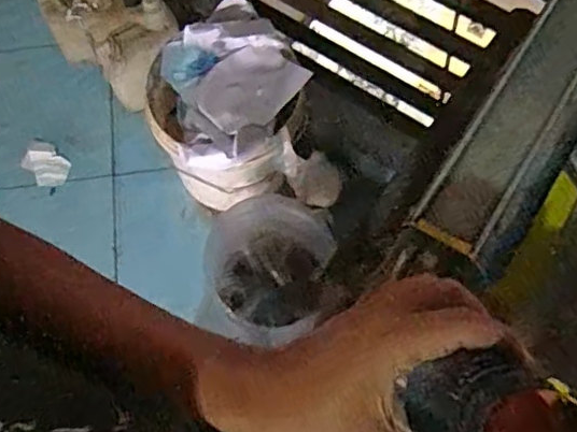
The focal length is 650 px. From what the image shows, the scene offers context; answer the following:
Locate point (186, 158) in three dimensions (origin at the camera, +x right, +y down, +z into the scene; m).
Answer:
(-0.185, -0.107, 1.165)

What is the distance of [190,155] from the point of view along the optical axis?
1.156 m

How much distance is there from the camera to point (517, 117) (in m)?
0.474

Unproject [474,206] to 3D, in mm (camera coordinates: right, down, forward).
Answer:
(120, -9, 444)

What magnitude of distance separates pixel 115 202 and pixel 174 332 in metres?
1.176

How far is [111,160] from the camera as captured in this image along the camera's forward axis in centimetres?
151.1

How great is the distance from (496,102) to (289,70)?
0.779 m

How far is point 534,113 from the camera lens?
0.471 meters

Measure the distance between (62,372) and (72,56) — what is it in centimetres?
133.1

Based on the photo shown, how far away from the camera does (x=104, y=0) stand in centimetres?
137.1

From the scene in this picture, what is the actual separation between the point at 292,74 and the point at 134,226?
0.561m

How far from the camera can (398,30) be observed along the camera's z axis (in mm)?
1196

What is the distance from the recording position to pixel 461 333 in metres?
0.325

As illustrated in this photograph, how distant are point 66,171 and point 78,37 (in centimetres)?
31.8

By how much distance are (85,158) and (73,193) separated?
87mm

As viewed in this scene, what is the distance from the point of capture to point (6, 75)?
62.22 inches

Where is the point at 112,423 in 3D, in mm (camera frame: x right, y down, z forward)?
(-90, 102, 344)

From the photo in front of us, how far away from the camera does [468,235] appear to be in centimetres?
44.0
